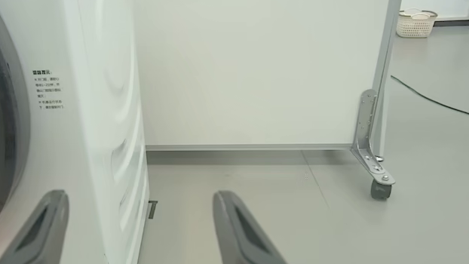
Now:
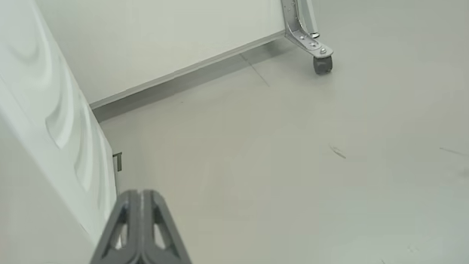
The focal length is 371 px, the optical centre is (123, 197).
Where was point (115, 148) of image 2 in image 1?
[153, 195]
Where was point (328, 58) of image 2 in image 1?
[388, 186]
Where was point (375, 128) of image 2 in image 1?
out of view
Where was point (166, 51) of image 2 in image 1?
[234, 124]
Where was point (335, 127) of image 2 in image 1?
[377, 255]
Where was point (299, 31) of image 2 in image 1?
[366, 150]
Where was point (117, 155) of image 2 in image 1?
[153, 202]
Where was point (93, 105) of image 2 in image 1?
[147, 147]
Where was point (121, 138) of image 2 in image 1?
[161, 187]
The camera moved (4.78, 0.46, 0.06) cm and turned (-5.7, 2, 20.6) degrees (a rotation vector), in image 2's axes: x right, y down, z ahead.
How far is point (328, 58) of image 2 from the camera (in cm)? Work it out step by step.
In image 1: (388, 186)
Lens distortion: too large to triangulate
Depth by eye ≈ 87.7 cm
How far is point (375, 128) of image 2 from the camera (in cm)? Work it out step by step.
In image 1: out of view, so can't triangulate
Depth by eye ≈ 70.5 cm
